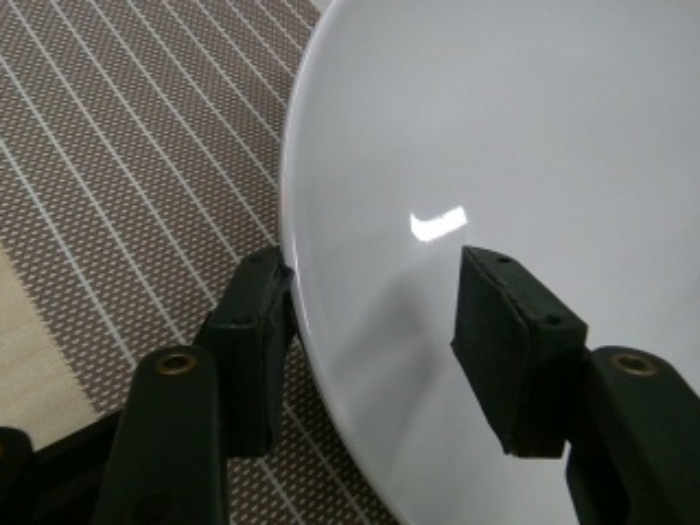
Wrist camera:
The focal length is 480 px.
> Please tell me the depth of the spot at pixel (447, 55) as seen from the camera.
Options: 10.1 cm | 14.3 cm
14.3 cm
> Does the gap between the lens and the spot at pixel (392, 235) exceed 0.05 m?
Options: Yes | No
Yes
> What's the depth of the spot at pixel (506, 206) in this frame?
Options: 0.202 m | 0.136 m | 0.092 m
0.136 m
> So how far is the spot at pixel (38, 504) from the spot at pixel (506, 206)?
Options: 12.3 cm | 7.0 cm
12.3 cm
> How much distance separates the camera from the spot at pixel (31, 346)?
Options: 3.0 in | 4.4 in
4.4 in
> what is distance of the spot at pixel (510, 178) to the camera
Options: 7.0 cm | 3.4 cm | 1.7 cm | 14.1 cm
14.1 cm
